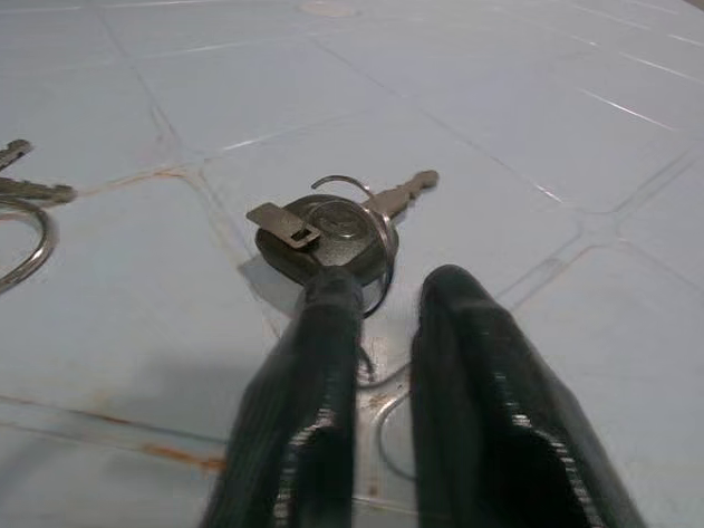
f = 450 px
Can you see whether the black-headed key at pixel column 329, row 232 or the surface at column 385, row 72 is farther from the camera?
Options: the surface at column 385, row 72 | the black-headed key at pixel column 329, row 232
the surface at column 385, row 72
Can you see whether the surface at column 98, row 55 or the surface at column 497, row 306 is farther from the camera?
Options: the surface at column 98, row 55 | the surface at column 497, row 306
the surface at column 98, row 55
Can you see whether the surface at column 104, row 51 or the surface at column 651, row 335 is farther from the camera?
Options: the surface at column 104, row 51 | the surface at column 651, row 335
the surface at column 104, row 51
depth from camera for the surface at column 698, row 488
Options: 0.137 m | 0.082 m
0.082 m
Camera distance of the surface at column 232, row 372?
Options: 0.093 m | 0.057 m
0.093 m
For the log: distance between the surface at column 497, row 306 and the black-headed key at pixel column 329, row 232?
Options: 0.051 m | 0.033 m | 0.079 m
0.051 m
